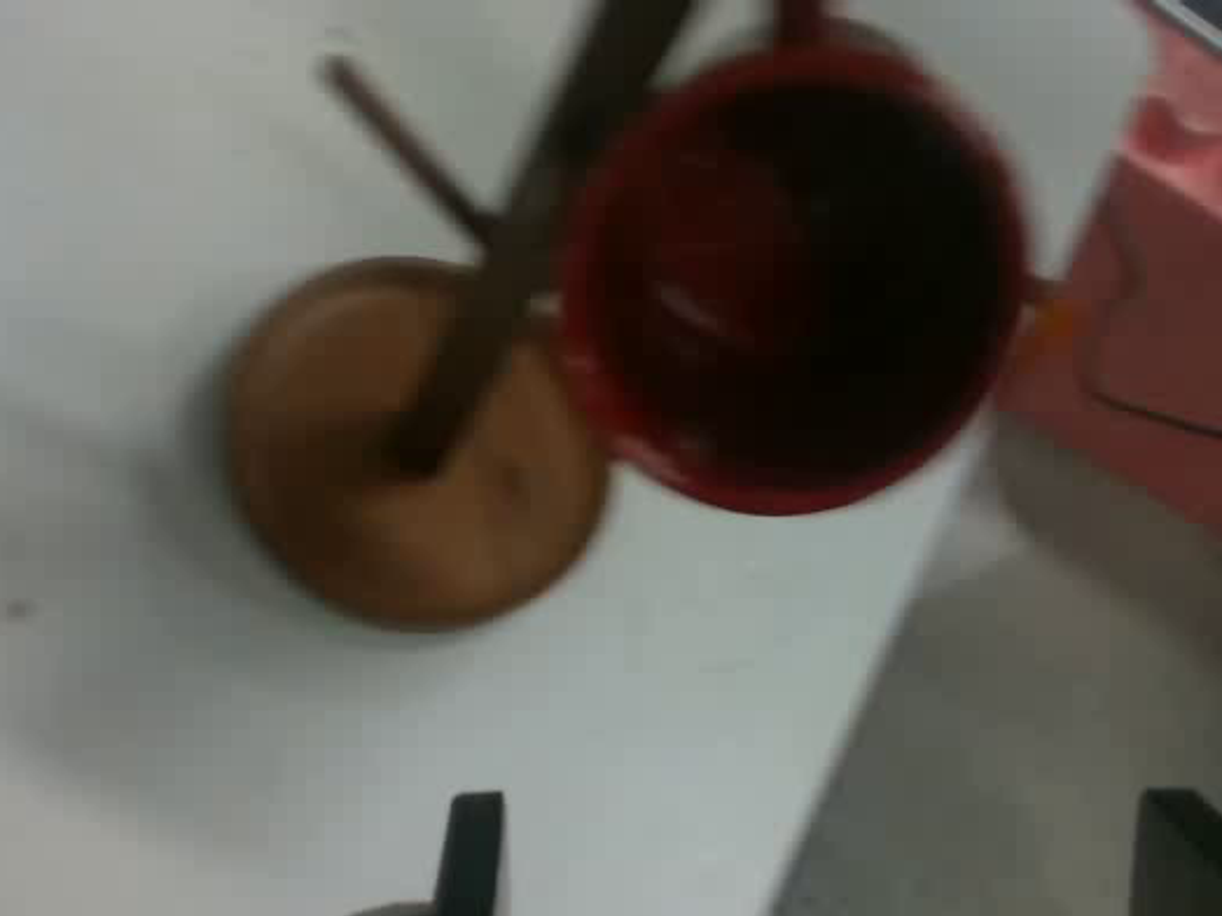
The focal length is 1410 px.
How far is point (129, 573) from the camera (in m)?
0.470
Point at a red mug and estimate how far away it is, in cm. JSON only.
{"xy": [797, 255], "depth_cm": 35.5}
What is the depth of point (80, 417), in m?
0.485
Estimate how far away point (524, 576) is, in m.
0.508
